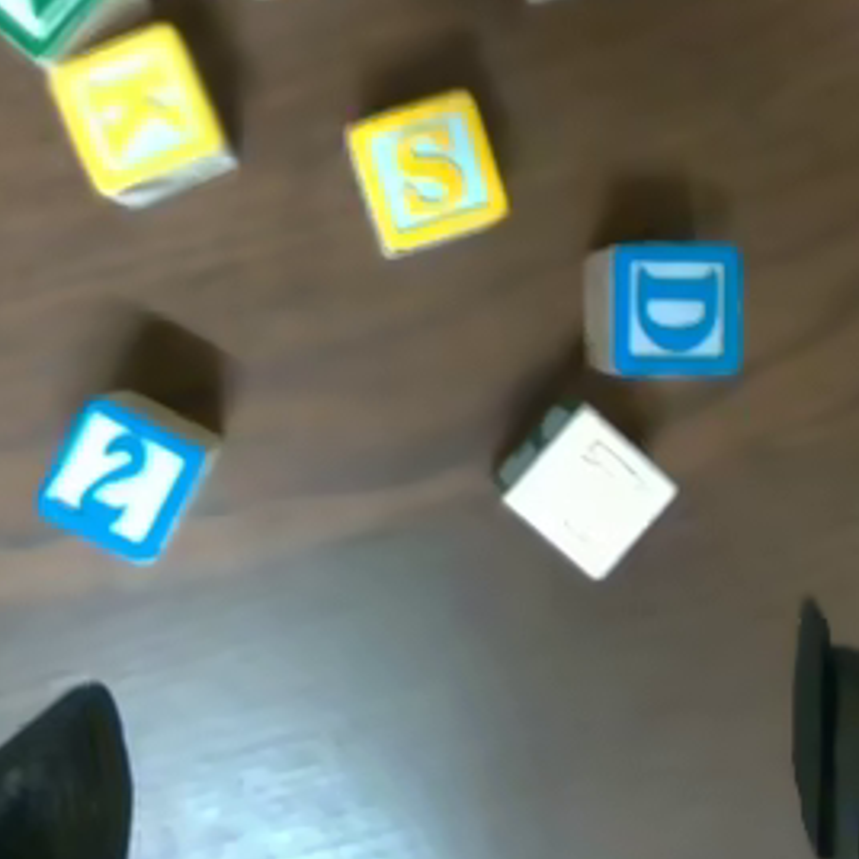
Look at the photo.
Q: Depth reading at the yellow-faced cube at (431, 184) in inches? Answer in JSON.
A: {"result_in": 9.4}
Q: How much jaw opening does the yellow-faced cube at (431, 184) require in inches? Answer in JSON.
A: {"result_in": 1.2}
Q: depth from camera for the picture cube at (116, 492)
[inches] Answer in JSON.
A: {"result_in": 9.4}
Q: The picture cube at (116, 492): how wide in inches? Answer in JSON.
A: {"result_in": 1.2}
